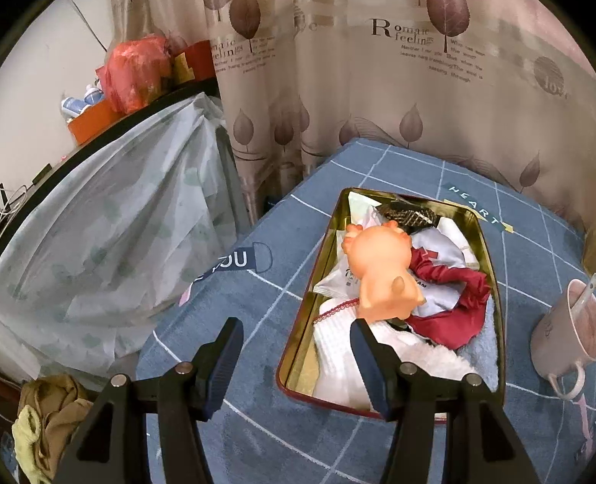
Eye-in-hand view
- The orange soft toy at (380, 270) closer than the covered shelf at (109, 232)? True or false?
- True
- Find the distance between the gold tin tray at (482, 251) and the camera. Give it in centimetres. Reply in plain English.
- The estimated depth of the gold tin tray at (482, 251) from the camera is 20cm.
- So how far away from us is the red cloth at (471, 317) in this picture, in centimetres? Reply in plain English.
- The red cloth at (471, 317) appears at a camera distance of 14cm.
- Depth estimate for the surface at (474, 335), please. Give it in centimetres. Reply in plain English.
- The surface at (474, 335) has a depth from the camera of 14cm.
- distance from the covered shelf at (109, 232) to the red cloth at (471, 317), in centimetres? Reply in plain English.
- From the covered shelf at (109, 232) to the red cloth at (471, 317) it is 67cm.
